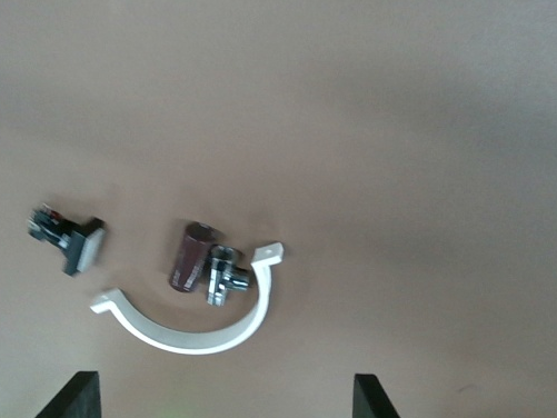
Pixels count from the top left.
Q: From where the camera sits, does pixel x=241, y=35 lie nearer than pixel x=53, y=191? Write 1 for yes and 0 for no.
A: 1
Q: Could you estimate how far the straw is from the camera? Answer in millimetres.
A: not found
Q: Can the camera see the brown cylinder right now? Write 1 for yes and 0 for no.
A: 1
